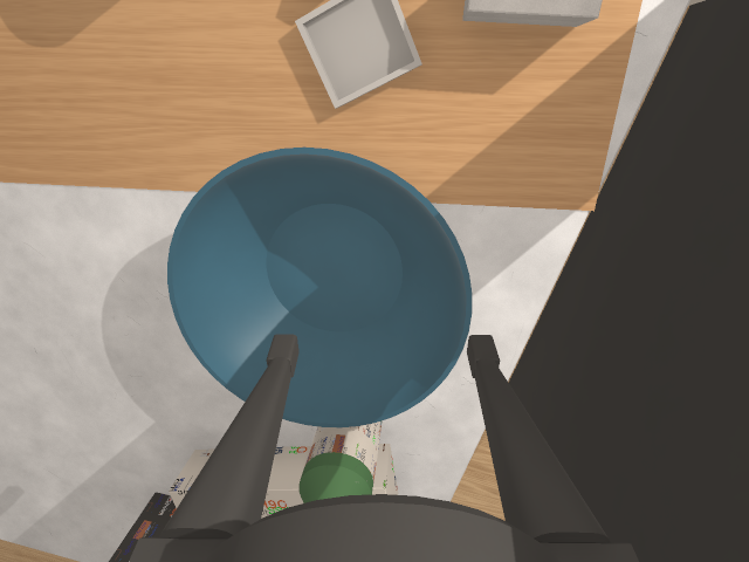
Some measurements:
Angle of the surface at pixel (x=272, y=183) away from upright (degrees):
38 deg
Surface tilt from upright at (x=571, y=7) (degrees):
90 deg
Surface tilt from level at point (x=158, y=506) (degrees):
90 deg
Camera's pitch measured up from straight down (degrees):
25 deg
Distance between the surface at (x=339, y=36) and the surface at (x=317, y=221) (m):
0.144 meters
